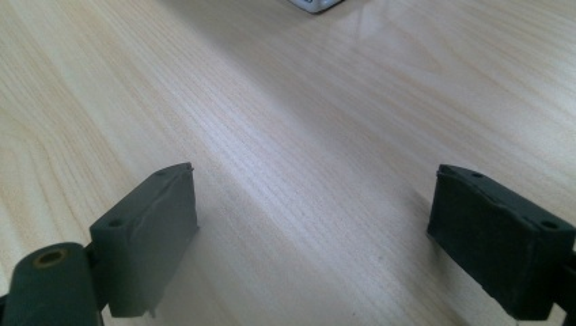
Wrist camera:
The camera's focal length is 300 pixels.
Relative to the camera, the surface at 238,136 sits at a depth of 16 centimeters.
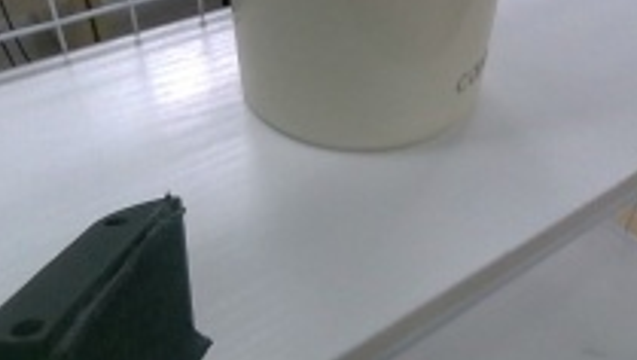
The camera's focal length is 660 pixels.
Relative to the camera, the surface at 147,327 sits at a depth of 8 centimeters.
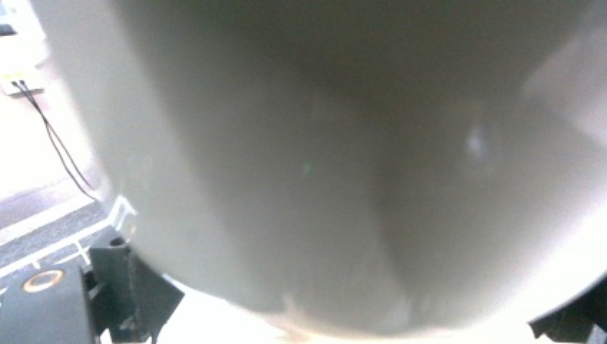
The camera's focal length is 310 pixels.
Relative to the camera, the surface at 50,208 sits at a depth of 146 centimeters.
